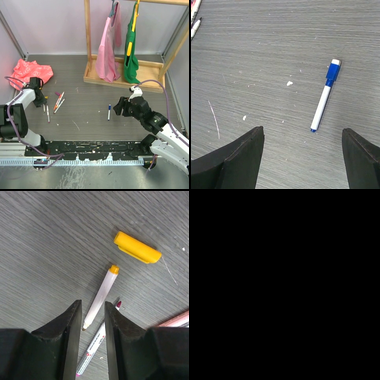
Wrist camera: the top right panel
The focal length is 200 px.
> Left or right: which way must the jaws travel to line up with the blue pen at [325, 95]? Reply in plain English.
The side of the gripper that the blue pen at [325, 95] is on is the right.
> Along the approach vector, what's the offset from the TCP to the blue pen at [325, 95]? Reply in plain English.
Only counting the approach direction, the blue pen at [325, 95] is forward of the fingertip plane by 12 cm.
